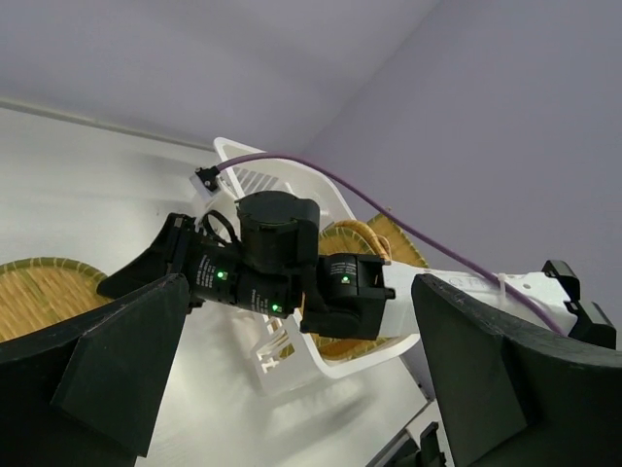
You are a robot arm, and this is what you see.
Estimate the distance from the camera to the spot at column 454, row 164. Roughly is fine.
The distance between the camera and the spot at column 454, row 164 comes out to 84 centimeters.

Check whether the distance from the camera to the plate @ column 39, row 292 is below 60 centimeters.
yes

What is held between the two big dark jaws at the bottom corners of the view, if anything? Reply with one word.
Nothing

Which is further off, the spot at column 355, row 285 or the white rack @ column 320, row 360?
Seen from the camera, of the spot at column 355, row 285 and the white rack @ column 320, row 360 the further one is the white rack @ column 320, row 360.

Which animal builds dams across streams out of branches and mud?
The beaver

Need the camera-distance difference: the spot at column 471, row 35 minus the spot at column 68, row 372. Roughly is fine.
The additional distance from the camera to the spot at column 471, row 35, beyond the spot at column 68, row 372, is 73 centimeters.

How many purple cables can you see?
Just one

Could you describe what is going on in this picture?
A black and white robot arm with a cable along it reaches across a pale table, in front of a white slotted rack. Woven, straw-coloured round pieces can be seen in the rack and on the table at the left. Two dark gripper jaws frame the view from the lower corners.

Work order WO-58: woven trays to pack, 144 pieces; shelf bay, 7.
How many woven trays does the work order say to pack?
The work order says to pack 144 pieces.

